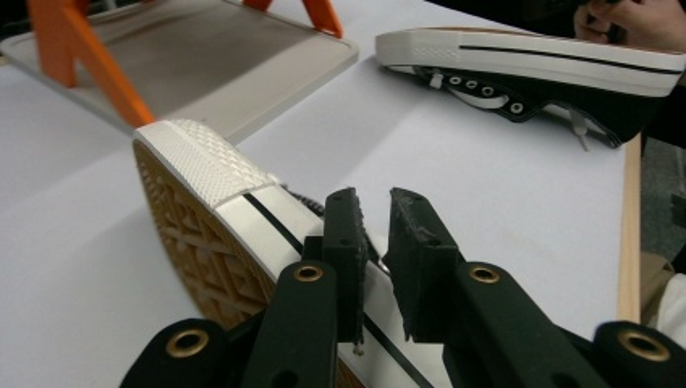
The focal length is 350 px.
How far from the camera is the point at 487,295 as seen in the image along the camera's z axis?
0.065m

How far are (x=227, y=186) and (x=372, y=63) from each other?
11.58 inches

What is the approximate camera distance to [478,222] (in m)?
0.234

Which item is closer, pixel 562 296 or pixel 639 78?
pixel 562 296

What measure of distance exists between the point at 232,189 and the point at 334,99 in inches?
8.49

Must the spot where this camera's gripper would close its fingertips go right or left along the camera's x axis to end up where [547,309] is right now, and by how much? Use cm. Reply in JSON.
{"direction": "right", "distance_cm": 10.4}

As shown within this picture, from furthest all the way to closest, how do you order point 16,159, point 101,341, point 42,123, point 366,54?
point 366,54 > point 42,123 > point 16,159 > point 101,341

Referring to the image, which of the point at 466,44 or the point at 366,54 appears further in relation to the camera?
the point at 366,54

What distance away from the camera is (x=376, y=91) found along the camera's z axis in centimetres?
33.8

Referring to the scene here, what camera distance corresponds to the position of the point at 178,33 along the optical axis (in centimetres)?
37.1

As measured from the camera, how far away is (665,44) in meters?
0.330

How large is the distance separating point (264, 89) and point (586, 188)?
0.897ft

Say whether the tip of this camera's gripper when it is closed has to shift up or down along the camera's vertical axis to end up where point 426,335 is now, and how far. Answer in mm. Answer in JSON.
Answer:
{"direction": "down", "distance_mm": 25}

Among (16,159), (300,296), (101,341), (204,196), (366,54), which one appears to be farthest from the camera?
(366,54)

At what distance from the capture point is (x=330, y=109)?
311mm

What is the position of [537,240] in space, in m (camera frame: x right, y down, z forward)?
(0.127, 0.030, 0.228)

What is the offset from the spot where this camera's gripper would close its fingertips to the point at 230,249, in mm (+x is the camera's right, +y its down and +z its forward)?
(-46, 11, 0)

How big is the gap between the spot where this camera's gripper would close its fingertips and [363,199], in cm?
12.6

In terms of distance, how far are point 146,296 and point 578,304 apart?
23.6cm

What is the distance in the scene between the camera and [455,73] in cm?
31.7

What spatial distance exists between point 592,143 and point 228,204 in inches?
12.94

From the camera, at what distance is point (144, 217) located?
214 millimetres

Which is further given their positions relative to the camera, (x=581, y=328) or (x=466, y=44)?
(x=466, y=44)

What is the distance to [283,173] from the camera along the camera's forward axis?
250mm

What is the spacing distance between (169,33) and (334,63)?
18.1cm

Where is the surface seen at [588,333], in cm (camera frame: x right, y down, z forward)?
(13.1, 7.5, 18.6)

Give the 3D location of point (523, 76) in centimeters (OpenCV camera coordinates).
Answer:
(14.6, -9.5, 28.2)
